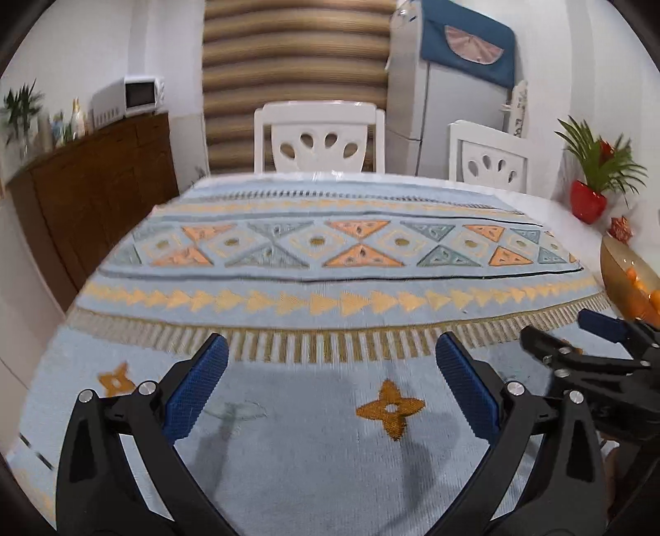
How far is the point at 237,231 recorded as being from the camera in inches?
11.78

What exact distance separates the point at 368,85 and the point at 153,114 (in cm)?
142.5

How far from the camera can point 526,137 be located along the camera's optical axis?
2.213ft

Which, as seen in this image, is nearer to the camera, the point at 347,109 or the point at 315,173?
the point at 315,173

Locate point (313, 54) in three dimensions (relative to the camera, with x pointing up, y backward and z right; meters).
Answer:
(1.378, -1.248, -0.107)

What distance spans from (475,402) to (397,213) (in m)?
0.304

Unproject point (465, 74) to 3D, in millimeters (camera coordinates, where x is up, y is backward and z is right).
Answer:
(878, -805, 626)

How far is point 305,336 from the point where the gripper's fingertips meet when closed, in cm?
5.9

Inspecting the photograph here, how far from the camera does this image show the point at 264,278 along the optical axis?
0.234 m

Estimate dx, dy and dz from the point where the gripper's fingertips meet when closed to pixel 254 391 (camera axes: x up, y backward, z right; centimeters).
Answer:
(-4.7, -1.4, -4.8)

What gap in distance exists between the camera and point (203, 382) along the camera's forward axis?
0.266ft

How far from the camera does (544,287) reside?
0.232 m

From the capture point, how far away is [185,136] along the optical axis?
1.478 meters

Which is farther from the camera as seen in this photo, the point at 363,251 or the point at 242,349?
the point at 363,251

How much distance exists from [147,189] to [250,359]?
1538mm

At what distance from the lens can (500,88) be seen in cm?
81.2

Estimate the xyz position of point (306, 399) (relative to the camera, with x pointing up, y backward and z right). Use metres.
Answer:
(-0.085, -0.143, -0.015)

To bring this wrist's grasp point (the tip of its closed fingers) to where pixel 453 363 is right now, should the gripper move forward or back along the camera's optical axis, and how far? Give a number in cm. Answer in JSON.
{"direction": "back", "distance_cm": 3.9}

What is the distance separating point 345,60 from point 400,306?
5.749ft

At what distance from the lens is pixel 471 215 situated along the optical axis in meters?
0.355

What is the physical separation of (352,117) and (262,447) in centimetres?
72.3

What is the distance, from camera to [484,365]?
79 millimetres

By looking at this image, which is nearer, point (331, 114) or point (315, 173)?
point (315, 173)

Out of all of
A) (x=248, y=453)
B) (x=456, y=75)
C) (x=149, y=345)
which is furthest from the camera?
(x=456, y=75)

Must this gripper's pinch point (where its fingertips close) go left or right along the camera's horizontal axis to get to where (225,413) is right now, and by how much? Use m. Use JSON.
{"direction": "left", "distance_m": 0.064}

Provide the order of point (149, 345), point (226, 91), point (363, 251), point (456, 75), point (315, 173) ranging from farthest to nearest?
point (226, 91) → point (456, 75) → point (315, 173) → point (363, 251) → point (149, 345)

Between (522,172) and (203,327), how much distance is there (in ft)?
3.162
